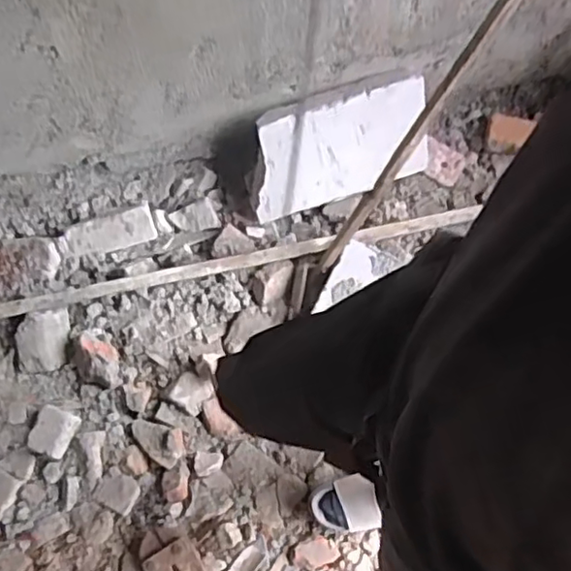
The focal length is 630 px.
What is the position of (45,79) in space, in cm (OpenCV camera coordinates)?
(-41.4, -33.3, 120.8)

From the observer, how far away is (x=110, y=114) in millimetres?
1318

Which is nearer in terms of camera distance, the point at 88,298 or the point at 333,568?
the point at 333,568

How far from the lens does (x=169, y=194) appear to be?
4.849 feet

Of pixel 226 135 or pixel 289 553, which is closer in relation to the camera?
pixel 289 553

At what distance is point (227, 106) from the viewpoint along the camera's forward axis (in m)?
1.381

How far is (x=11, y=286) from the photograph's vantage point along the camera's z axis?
141.3 centimetres

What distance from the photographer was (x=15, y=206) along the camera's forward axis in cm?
145.0

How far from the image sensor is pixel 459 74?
102.2 centimetres

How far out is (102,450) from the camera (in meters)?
1.276

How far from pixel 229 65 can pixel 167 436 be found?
2.358 feet

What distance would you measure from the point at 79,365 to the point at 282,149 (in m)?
0.621

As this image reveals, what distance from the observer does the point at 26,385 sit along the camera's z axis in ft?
4.412

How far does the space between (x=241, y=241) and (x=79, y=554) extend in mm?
739

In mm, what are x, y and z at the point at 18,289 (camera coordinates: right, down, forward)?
(-575, 26, 1410)

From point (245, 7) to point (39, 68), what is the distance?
0.362 metres

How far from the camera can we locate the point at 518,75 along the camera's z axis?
1.515 m

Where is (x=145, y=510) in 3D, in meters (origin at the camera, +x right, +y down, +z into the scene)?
(-0.287, 0.464, 1.228)

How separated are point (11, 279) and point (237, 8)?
0.719 metres

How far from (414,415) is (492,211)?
0.124 m
